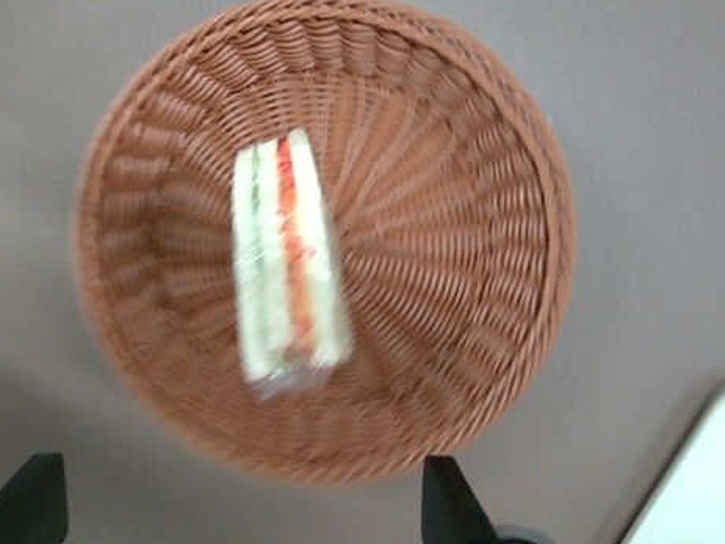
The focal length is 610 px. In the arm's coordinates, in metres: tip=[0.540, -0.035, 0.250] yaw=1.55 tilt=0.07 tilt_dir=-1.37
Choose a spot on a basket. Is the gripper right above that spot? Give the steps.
Basket: pixel (478, 168)
Where the gripper would land: (287, 328)
Gap right in the picture ≈ 0.112 m
Gap up in the picture ≈ 0.074 m
Picture right, in the arm's axes = (cos(yaw), sin(yaw)) = (cos(1.55), sin(1.55)) = (0.021, 1.000)
Picture up, in the arm's axes = (-sin(yaw), cos(yaw)) = (-1.000, 0.021)
Move = gap right · picture right + gap up · picture up = 0.112 · (0.021, 1.000) + 0.074 · (-1.000, 0.021) = (-0.072, 0.114) m
Target = tip + move = (0.540, -0.035) + (-0.072, 0.114) = (0.468, 0.079) m
Length of the move = √((-0.072)² + 0.114²) = 0.135 m
Lined up (within 0.02 m)? 0.135 ≥ 0.02, so no
